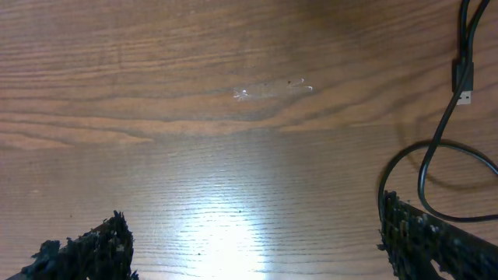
what correction lines the end effector up with the small plug? horizontal and vertical
[m] Answer: 0.208 meters right / 0.034 meters up
Depth reading at the small plug (m)? Answer: roughly 0.246 meters
